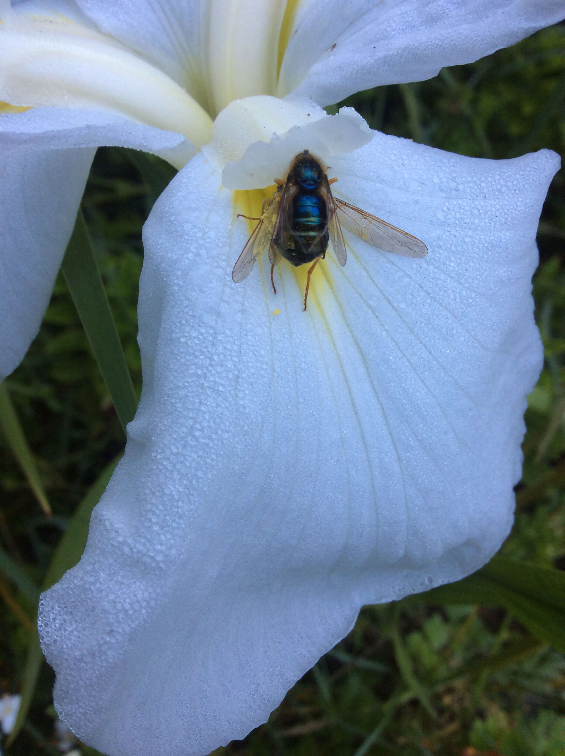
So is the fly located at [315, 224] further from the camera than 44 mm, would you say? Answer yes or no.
Yes.
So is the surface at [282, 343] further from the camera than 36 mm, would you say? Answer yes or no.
Yes.
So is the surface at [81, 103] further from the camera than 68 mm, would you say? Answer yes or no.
Yes.
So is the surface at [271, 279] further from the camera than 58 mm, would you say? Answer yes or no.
Yes.
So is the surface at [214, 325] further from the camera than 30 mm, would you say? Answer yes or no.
Yes.
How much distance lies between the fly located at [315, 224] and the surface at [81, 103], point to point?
approx 28 mm
